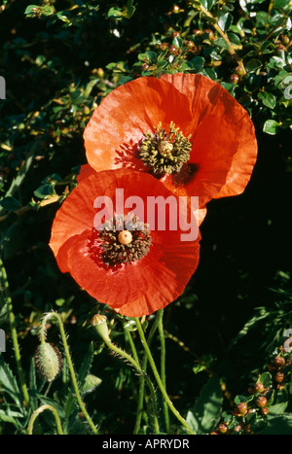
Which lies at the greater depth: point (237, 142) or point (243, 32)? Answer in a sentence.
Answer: From the camera's viewpoint, the farther of point (237, 142) and point (243, 32) is point (243, 32).
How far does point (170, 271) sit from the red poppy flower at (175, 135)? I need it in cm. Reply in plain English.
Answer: Straight-line distance, the red poppy flower at (175, 135) to point (170, 271): 6.0 cm.
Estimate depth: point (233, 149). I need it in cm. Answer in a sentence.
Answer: By my estimate, point (233, 149) is 30.0 cm from the camera.
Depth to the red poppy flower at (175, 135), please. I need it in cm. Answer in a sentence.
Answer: The distance between the lens and the red poppy flower at (175, 135) is 31.8 cm.
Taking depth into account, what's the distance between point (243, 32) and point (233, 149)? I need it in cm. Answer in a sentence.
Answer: A string stretched from point (243, 32) to point (233, 149) would measure 8.3 cm.
